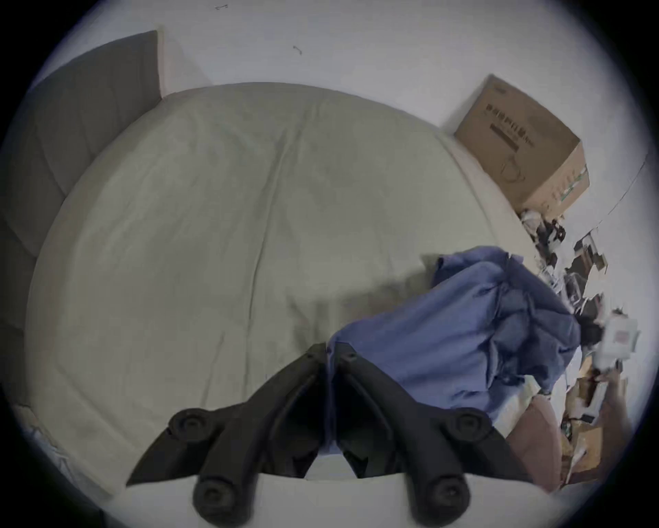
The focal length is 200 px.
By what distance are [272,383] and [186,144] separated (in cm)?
40.9

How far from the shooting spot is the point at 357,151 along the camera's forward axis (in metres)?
0.341

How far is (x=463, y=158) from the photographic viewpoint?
0.598 m

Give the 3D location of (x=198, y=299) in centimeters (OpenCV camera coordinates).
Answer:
(-12.2, 3.2, 15.4)

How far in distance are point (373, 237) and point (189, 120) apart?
19.77 inches

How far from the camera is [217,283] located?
166 mm

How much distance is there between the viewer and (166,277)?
0.500ft

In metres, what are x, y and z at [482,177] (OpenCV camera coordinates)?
(0.606, -0.346, 0.568)

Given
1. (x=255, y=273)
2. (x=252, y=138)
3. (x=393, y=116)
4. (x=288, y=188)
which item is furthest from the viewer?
(x=393, y=116)

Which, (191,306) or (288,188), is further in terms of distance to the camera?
(288,188)

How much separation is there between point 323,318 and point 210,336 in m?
0.105

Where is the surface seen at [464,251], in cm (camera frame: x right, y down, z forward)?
(23.2, -2.4, 28.4)

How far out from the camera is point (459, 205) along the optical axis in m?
0.359

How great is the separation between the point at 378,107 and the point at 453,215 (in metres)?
0.609

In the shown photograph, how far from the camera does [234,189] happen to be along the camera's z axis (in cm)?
22.3

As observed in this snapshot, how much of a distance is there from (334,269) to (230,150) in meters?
0.265

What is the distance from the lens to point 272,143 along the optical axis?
29.3 cm

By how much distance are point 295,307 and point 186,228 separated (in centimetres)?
15.5

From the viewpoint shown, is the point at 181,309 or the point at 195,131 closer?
the point at 181,309

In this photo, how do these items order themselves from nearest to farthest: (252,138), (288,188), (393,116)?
(288,188), (252,138), (393,116)

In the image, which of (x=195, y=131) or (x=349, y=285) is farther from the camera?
(x=195, y=131)

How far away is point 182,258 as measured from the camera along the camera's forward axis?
16.6 cm

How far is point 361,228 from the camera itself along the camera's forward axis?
24.2 centimetres
